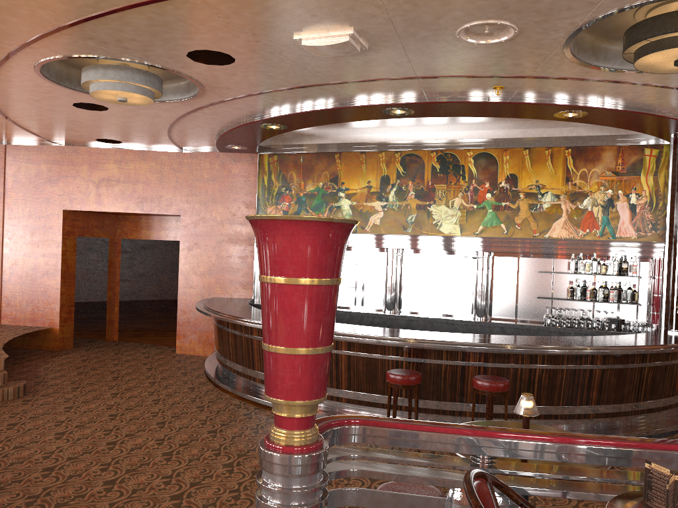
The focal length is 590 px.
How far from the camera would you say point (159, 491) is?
179 inches

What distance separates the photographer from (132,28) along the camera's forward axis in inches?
182

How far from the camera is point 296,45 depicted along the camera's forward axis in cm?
484

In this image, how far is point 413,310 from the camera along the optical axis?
30.9ft

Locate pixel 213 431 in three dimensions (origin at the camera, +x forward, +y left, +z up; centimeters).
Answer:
(608, 130, -176)

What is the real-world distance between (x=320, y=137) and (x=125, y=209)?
3.65 meters

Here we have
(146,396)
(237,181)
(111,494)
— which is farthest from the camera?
(237,181)

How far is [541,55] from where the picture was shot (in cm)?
486

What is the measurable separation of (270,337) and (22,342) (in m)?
9.97

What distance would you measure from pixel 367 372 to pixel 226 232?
4672mm

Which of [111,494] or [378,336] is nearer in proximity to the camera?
[111,494]

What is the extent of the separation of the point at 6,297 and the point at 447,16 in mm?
9333

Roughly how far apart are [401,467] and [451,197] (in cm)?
708

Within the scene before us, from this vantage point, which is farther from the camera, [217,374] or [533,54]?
[217,374]

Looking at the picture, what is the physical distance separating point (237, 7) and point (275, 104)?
9.00 feet

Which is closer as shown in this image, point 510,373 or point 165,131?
point 510,373

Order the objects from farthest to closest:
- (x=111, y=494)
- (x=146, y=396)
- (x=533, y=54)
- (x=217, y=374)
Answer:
(x=217, y=374)
(x=146, y=396)
(x=533, y=54)
(x=111, y=494)

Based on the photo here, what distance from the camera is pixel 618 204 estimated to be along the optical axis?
818 centimetres

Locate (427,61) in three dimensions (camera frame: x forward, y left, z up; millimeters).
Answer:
(5128, -772, 1751)

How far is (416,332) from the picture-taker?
657cm

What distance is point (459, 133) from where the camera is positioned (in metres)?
8.88

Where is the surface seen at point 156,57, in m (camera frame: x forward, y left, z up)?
(5.32, 1.65, 1.85)

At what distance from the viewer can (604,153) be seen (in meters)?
8.24
